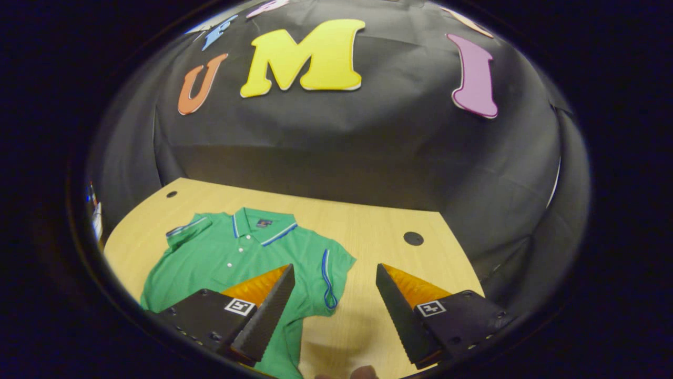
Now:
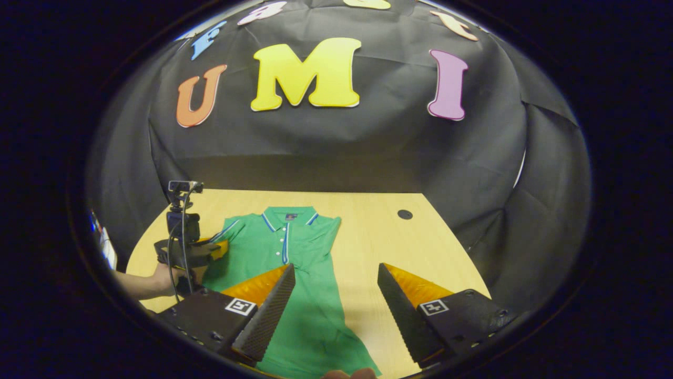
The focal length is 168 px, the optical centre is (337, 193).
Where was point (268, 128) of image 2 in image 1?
[254, 115]
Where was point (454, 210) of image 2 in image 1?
[476, 236]
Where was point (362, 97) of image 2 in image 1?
[365, 79]
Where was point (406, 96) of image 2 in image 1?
[423, 79]
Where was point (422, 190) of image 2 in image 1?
[442, 209]
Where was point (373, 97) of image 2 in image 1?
[379, 79]
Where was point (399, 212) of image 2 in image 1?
[407, 235]
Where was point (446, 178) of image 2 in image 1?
[471, 194]
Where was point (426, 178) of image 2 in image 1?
[448, 194]
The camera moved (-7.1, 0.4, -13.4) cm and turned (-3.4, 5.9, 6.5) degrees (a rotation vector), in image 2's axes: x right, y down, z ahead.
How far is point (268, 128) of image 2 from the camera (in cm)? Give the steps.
In image 1: (254, 115)
Lens distortion: too large to triangulate
Depth by eye ~ 47.1 cm
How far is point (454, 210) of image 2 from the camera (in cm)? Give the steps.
In image 1: (476, 236)
Lens distortion: too large to triangulate
Depth by eye ~ 57.1 cm
